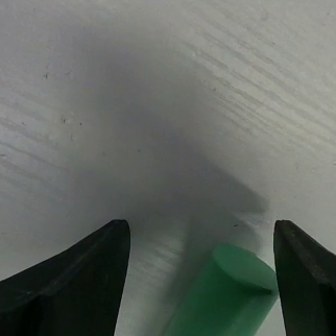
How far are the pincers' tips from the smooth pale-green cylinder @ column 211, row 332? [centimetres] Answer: around 3.0 cm
